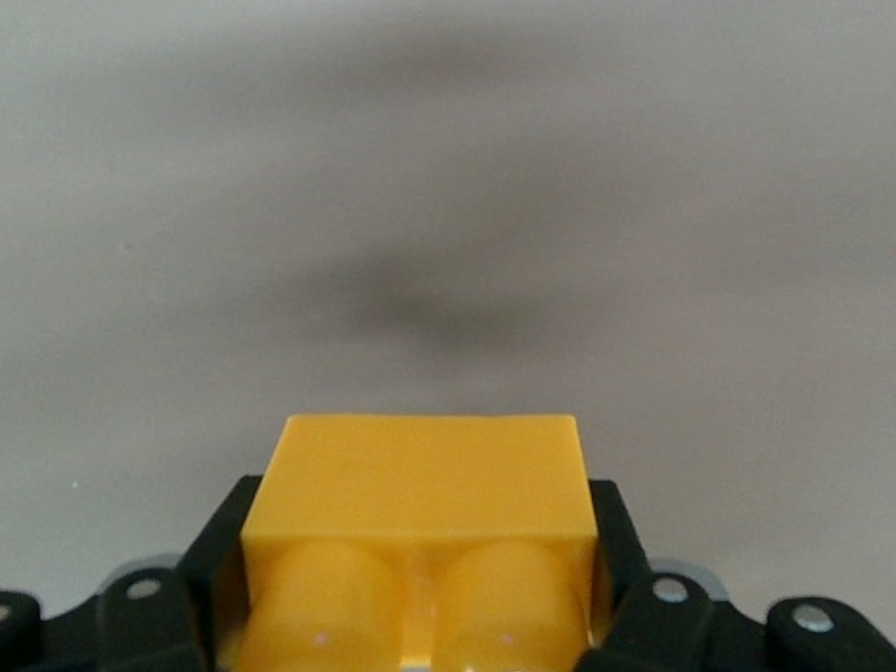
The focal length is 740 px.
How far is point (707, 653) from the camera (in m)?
0.101
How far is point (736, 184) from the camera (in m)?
0.276
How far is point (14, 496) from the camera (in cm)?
31.3
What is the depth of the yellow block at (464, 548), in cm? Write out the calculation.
Real size ≈ 5.9 cm
Edges: (244, 548), (594, 548)
Size in pixels = 594 − 244 = 350 px
Depth = focal length × real size / size in pixels = 740 × 5.9 / 350 = 12.5 cm
